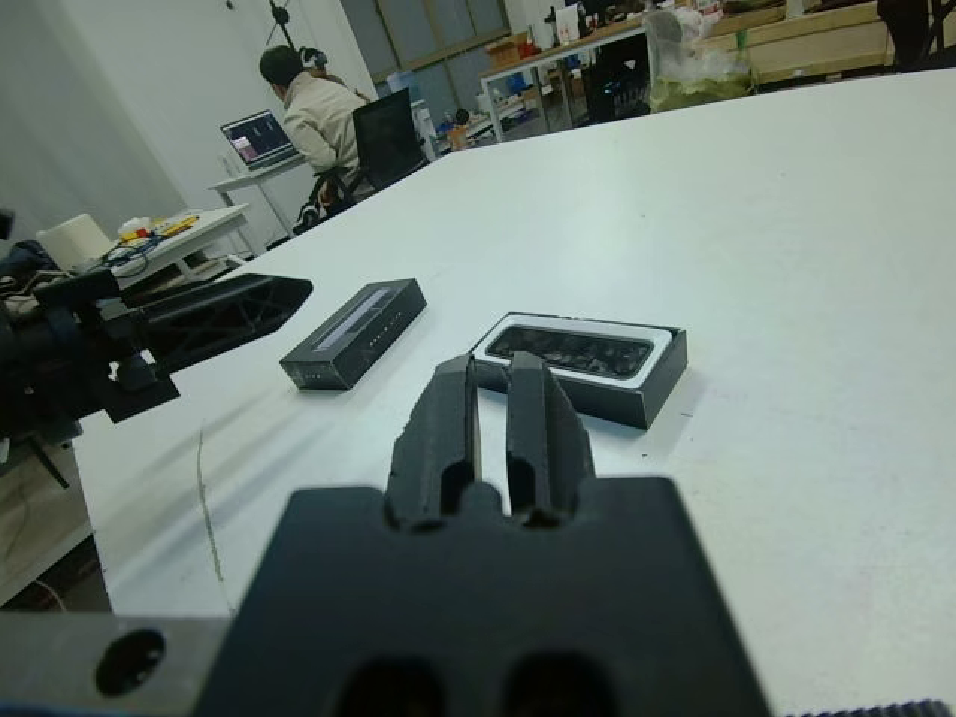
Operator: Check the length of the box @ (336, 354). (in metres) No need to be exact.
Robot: 0.12 m.
